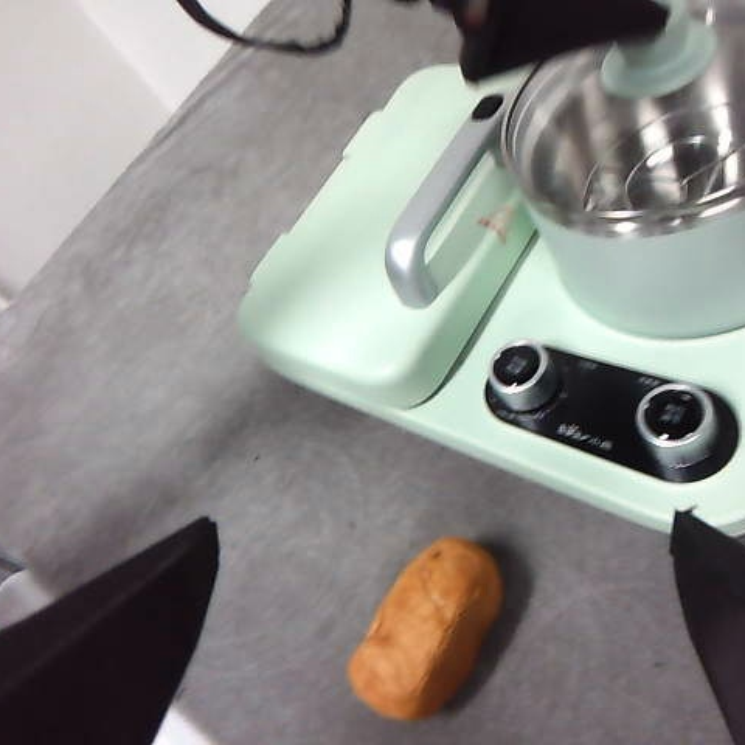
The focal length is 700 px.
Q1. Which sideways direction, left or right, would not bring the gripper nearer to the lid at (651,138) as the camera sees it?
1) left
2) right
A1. 1

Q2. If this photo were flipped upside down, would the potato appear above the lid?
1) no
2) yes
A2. 2

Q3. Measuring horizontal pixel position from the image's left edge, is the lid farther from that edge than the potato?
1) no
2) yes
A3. 2

